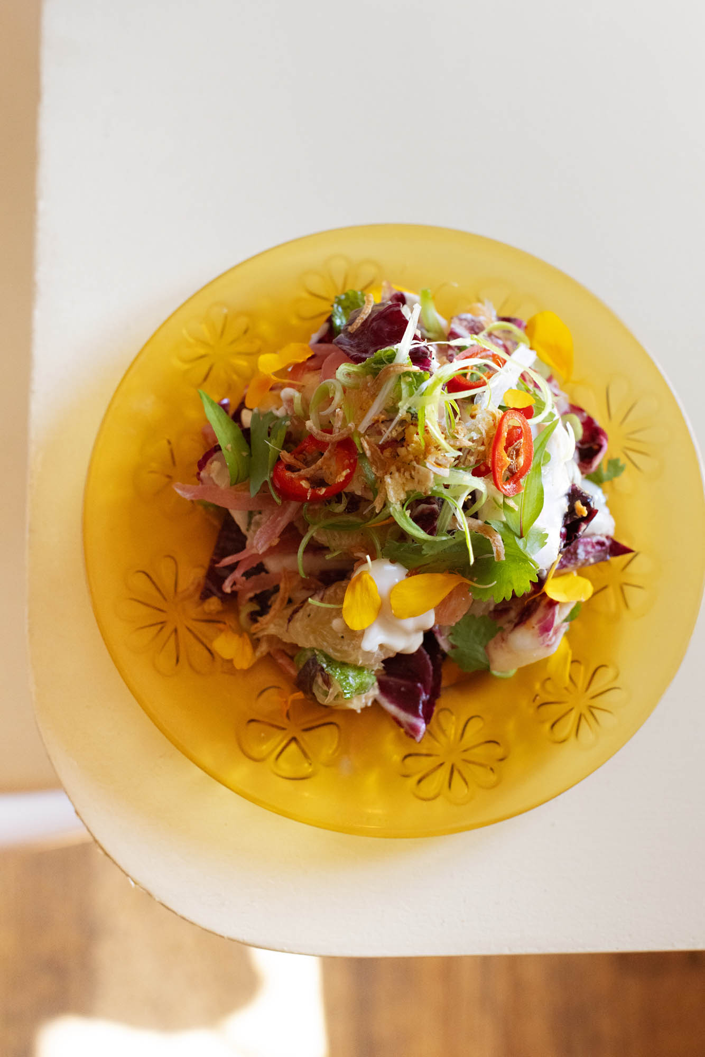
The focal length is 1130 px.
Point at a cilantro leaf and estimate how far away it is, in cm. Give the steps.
Location: (483, 563)
Opposite edges: (383, 548), (536, 569)
Span in the image = √((536 − 383)² + (569 − 548)²) = 154 px
True span ≈ 5.4 cm
Distance = focal length × true span / span in the image = 1130 × 5.4 / 154 = 39.6 cm
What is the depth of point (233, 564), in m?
0.438
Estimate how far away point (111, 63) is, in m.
0.527
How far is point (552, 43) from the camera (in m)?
0.567
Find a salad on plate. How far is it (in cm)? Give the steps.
Location: (404, 502)
Opposite edges: (245, 667), (568, 331)
Span in the image = √((568 − 245)² + (667 − 331)²) = 466 px
True span ≈ 16.9 cm
Distance = focal length × true span / span in the image = 1130 × 16.9 / 466 = 41.0 cm
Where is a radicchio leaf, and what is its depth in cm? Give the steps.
Location: (412, 686)
Opposite edges: (405, 732), (426, 632)
Span in the image = √((426 − 405)² + (732 − 632)²) = 102 px
True span ≈ 3.9 cm
Distance = focal length × true span / span in the image = 1130 × 3.9 / 102 = 43.2 cm
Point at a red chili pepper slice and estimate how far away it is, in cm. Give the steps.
Location: (512, 456)
Opposite edges: (508, 494), (515, 407)
Span in the image = √((515 − 508)² + (494 − 407)²) = 87 px
True span ≈ 3.0 cm
Distance = focal length × true span / span in the image = 1130 × 3.0 / 87 = 39.0 cm
